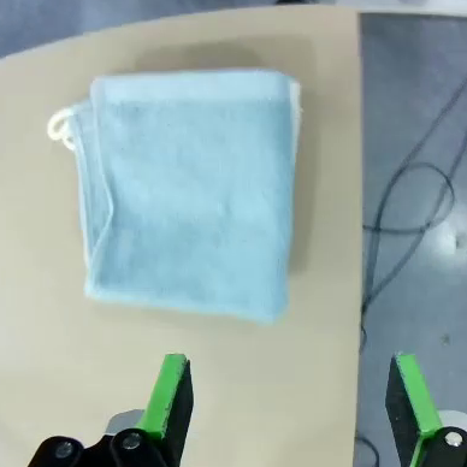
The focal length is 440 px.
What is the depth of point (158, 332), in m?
0.410
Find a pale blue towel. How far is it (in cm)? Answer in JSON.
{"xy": [191, 191], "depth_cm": 31.5}
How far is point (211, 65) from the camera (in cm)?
33.0
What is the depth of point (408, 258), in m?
1.275
